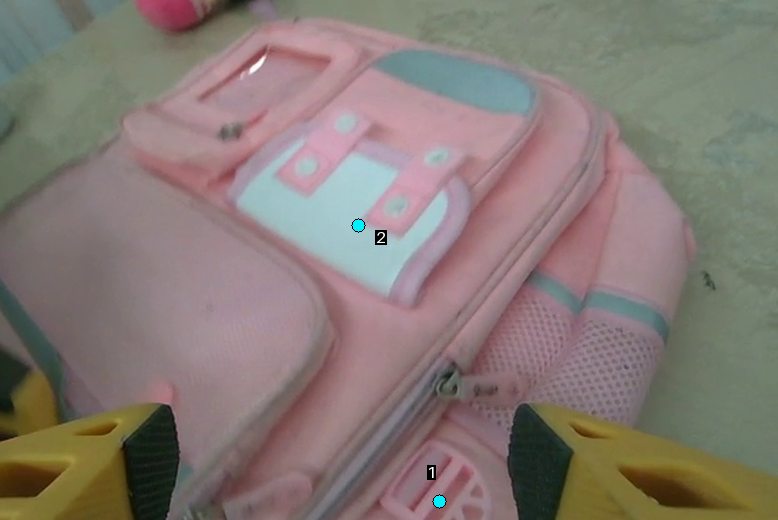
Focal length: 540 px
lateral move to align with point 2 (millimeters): right 5
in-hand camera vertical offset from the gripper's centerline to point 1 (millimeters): down 101
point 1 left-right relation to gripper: right
